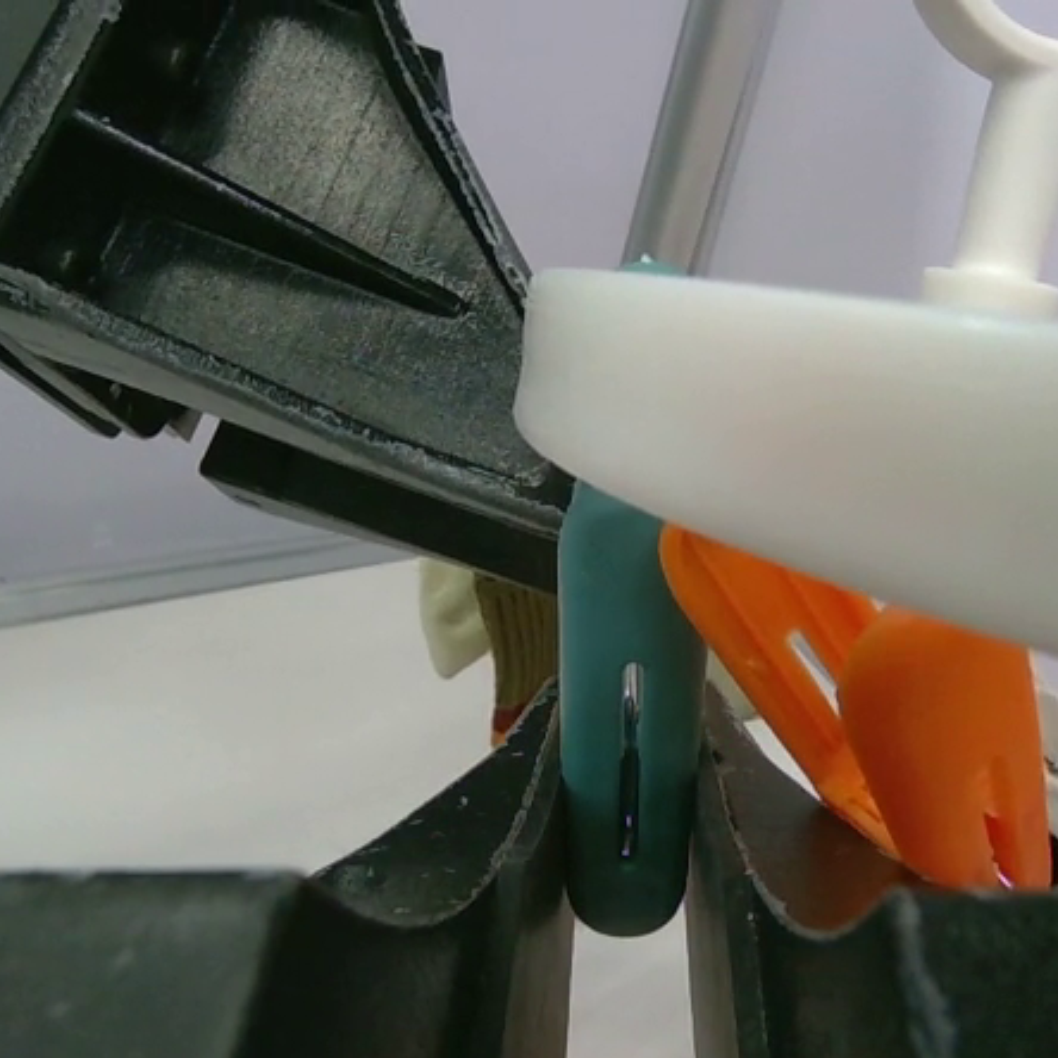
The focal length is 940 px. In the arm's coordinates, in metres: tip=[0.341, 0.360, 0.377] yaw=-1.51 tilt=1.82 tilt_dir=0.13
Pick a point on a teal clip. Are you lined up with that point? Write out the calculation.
Teal clip: at (635, 656)
Where the gripper would land if it went straight down: below the picture
Offset right in the picture ~ -0.009 m
Offset up in the picture ~ -0.034 m (measured parallel to the ground, though from here the point appears above the landing spot)
Picture right, in the arm's axes = (cos(yaw), sin(yaw)) = (cos(-1.51), sin(-1.51)) = (0.061, -0.998)
Picture up, in the arm's axes = (-sin(yaw), cos(yaw)) = (0.998, 0.061)
Move = offset right * picture right + offset up * picture up = -0.009 * (0.061, -0.998) + (-0.034) * (0.998, 0.061) = (-0.034, 0.007) m
New position = tip + move = (0.341, 0.360) + (-0.034, 0.007) = (0.307, 0.367) m
Length of the move = sqrt((-0.034)**2 + 0.007**2) = 0.035 m
Lined up (within 0.02 m)? 0.035 >= 0.02, so no
